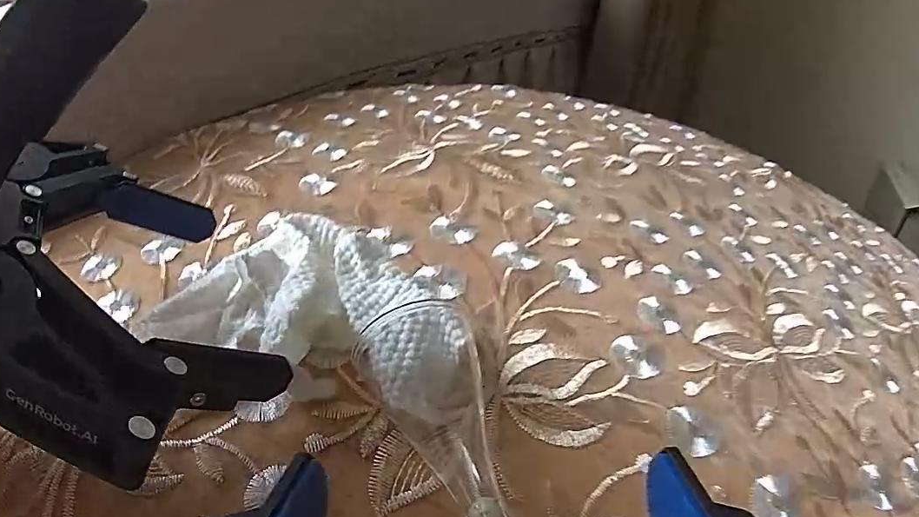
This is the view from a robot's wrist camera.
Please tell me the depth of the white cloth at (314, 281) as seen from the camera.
190 millimetres
